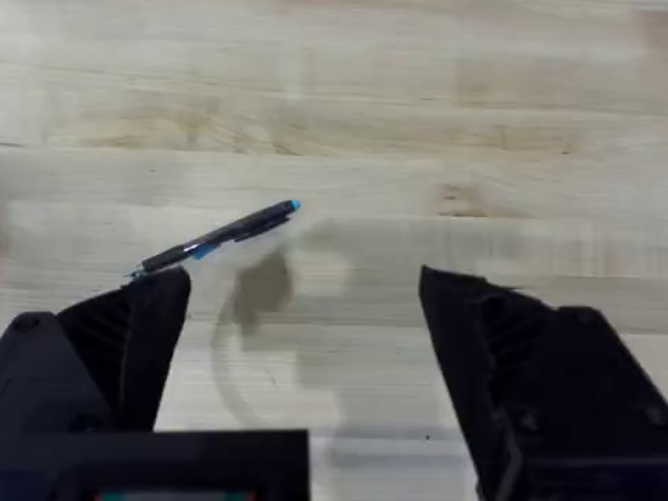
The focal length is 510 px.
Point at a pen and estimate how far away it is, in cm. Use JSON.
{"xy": [215, 241], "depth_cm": 40.3}
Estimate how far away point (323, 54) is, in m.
0.420
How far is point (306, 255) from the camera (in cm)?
41.1
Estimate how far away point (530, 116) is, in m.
0.423
